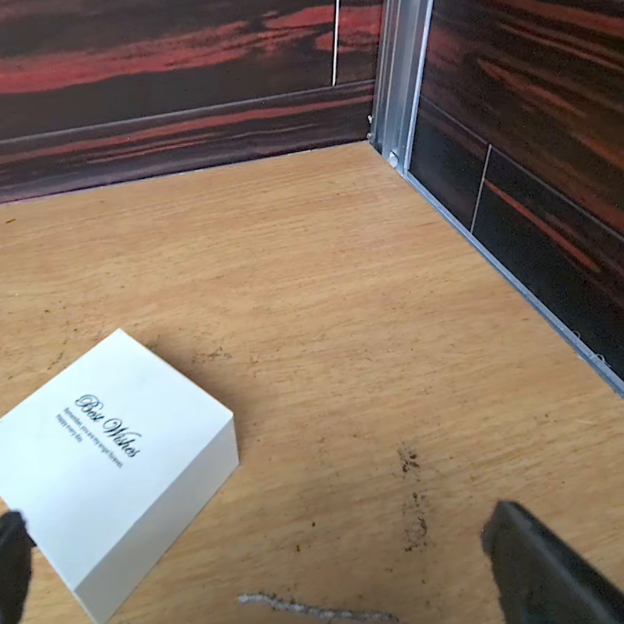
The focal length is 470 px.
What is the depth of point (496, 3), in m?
0.352
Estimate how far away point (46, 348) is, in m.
0.286
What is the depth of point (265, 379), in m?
0.258
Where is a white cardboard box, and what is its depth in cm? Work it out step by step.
Location: (111, 455)
Opposite edges: (54, 377), (177, 536)
Apparent size = √((177 − 54)² + (536 − 377)²) = 201 px
True size ≈ 8.5 cm
Depth = focal length × true size ÷ apparent size = 470 × 8.5 ÷ 201 = 19.9 cm
